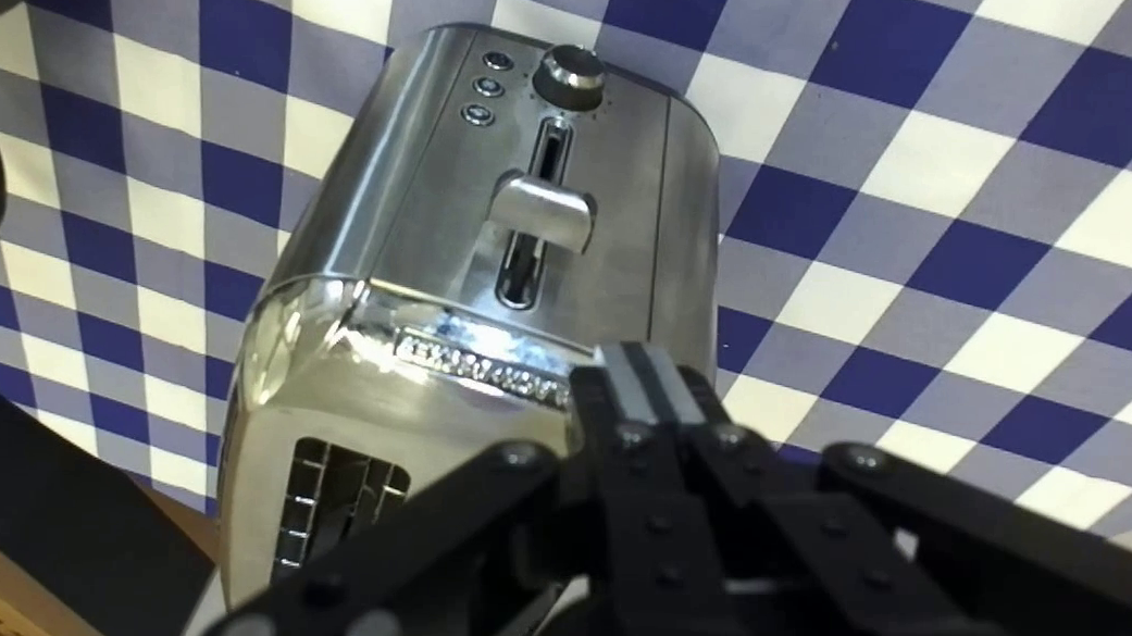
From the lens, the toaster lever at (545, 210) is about 222 millimetres away.
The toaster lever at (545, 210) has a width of 15 millimetres.
